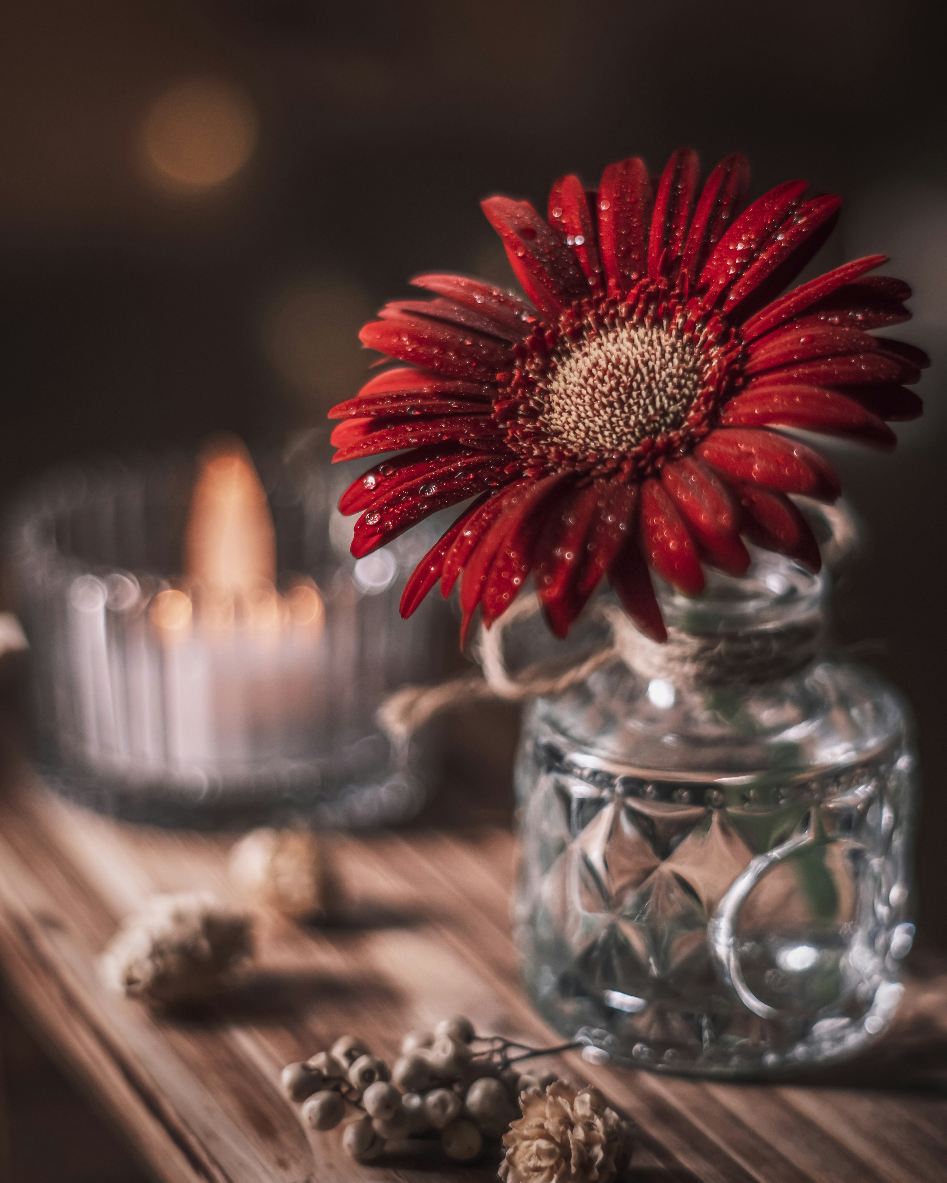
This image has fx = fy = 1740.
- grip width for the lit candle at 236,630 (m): 0.037
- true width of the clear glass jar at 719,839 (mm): 68
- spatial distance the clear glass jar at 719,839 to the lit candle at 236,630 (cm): 12.9
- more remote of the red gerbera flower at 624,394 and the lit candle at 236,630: lit candle
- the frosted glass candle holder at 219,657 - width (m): 0.101
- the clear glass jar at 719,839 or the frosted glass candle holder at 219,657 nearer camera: clear glass jar
